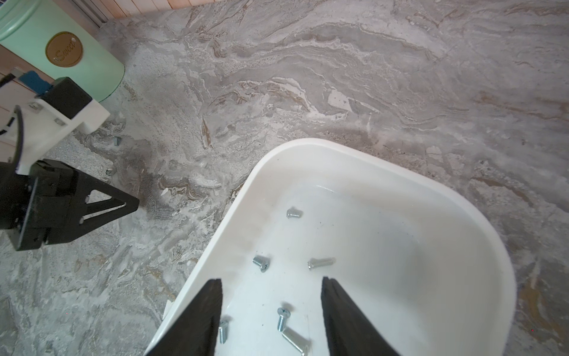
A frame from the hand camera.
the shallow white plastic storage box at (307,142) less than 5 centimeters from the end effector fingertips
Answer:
No
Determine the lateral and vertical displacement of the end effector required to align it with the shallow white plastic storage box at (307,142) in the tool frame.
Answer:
2.7 centimeters right and 3.7 centimeters up
